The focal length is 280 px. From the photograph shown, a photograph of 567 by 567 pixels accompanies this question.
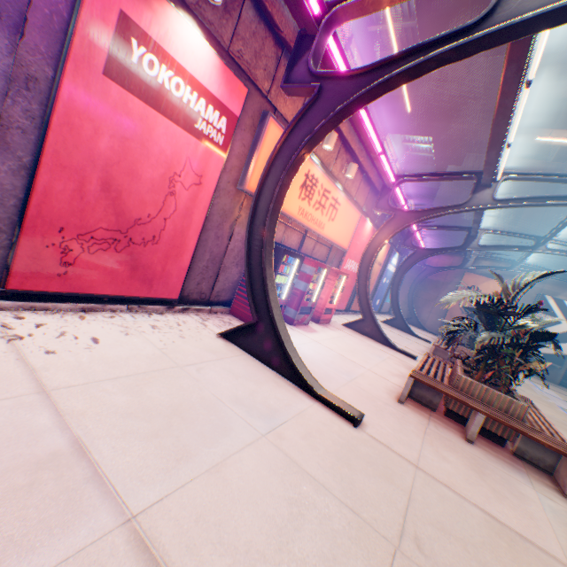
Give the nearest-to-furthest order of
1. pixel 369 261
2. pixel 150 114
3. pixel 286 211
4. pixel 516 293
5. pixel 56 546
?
pixel 56 546
pixel 150 114
pixel 516 293
pixel 286 211
pixel 369 261

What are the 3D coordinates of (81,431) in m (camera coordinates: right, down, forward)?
(-1.66, 1.22, 2.34)

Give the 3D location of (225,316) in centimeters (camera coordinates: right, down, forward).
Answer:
(-141, 81, 688)

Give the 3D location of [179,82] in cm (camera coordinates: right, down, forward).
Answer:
(-159, -307, 434)

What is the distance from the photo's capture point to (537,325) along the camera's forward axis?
538 centimetres

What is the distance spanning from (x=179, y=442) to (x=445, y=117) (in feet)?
69.2

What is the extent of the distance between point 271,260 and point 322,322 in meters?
5.81

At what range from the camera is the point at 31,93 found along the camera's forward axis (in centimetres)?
326

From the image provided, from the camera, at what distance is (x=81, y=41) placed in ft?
10.9

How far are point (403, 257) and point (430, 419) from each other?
1875cm

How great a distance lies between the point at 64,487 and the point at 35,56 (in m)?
4.32

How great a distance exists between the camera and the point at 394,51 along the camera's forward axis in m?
16.6

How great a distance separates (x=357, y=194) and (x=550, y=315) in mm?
18526

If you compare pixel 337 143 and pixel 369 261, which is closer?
pixel 337 143

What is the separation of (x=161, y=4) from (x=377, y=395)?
278 inches

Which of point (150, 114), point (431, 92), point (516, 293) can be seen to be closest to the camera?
point (150, 114)

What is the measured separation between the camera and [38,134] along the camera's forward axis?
342 centimetres

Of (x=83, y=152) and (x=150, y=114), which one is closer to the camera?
(x=83, y=152)

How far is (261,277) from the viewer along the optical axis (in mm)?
5180

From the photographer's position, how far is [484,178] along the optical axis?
9062 mm

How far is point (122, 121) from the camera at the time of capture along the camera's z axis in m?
3.94

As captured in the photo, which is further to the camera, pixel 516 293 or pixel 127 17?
pixel 516 293

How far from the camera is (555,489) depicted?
439 centimetres
